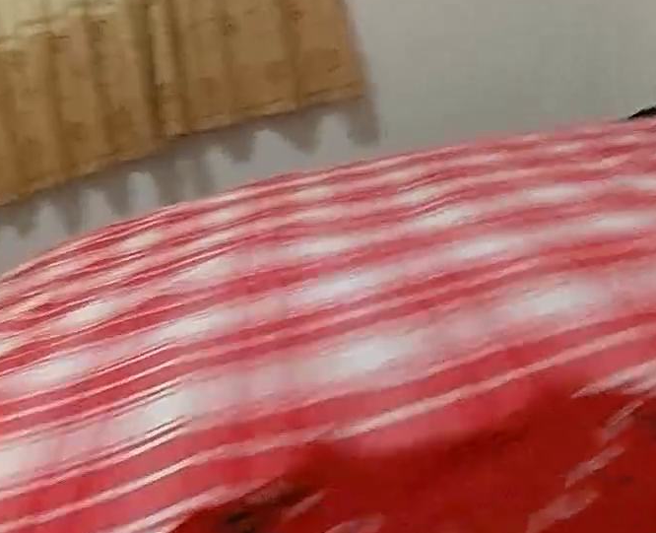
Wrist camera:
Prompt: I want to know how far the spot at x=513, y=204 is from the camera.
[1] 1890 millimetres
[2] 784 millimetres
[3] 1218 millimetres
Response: [2] 784 millimetres

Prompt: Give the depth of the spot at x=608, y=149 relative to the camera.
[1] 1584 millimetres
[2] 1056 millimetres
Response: [2] 1056 millimetres

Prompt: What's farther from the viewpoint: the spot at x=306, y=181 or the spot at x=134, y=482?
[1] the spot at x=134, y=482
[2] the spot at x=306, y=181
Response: [2] the spot at x=306, y=181

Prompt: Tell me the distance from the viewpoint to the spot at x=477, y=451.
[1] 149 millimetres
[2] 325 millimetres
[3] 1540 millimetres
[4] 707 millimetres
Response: [2] 325 millimetres

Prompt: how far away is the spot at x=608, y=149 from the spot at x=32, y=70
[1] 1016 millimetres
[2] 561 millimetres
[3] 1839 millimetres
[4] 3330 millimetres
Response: [3] 1839 millimetres

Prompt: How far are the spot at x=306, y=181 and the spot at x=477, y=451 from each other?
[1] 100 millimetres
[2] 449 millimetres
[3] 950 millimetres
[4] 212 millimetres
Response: [3] 950 millimetres

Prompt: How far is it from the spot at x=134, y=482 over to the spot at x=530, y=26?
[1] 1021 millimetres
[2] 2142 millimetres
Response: [2] 2142 millimetres

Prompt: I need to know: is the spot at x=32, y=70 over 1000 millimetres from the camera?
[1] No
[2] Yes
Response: [2] Yes

